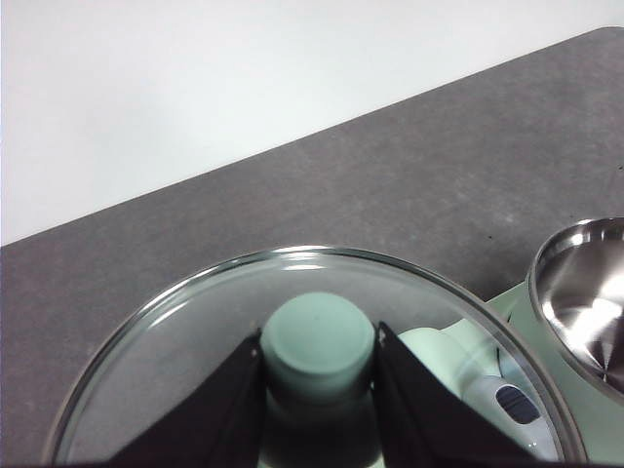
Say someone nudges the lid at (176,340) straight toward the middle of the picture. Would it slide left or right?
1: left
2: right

2

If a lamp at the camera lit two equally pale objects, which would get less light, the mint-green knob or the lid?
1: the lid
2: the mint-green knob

1

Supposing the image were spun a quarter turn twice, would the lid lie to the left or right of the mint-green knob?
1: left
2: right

2

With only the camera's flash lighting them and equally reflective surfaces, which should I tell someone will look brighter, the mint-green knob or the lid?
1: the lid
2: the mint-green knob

2

